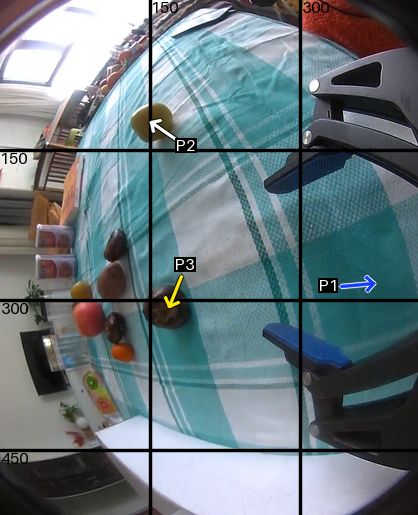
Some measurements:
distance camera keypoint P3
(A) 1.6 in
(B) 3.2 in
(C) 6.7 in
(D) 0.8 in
C

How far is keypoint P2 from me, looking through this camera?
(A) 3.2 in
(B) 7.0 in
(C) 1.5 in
B

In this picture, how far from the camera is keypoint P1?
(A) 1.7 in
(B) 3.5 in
B

